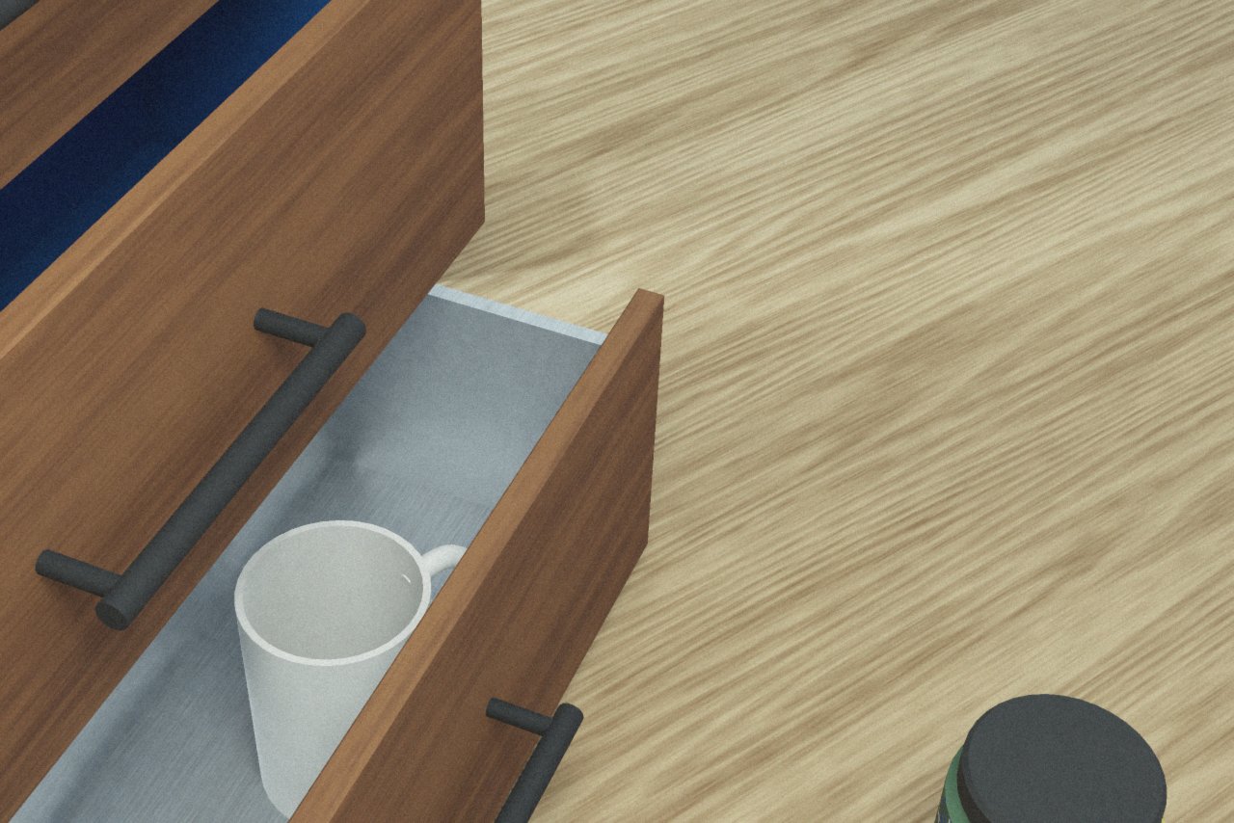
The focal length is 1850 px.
I need to know which is nearer the camera, pixel (364, 381) or pixel (295, 692).
pixel (295, 692)
Is the separation between pixel (530, 606) and the camera under 60 inches? Yes or no?
yes
distance from pixel (981, 479) to the mug @ (324, 617)?
14.0 inches
how far behind pixel (556, 798), depth-wise, is pixel (981, 479)?
6.1 inches
Tell me how far into the scene the mug @ (324, 617) sits, measured from the camera.
30.6 inches
How far from pixel (530, 606) is pixel (1200, 813)?
12.2 inches
